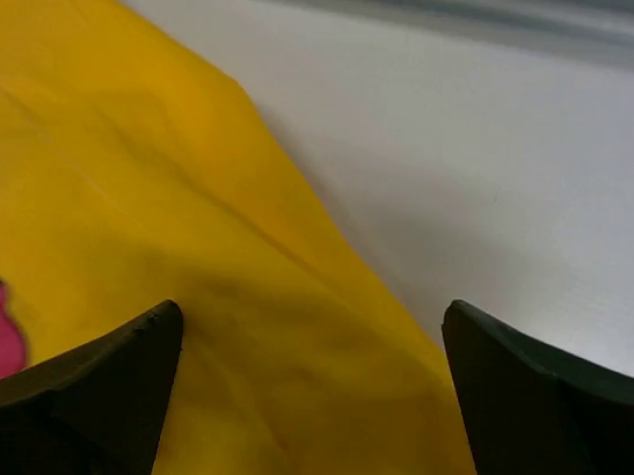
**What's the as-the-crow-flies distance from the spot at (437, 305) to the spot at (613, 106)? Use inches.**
4.9

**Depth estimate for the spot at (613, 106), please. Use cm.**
20.9

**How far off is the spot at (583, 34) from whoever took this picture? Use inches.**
8.6

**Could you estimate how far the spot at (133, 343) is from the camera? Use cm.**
10.8

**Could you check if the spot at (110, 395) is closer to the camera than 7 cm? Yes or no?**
No

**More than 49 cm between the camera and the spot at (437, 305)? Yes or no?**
No

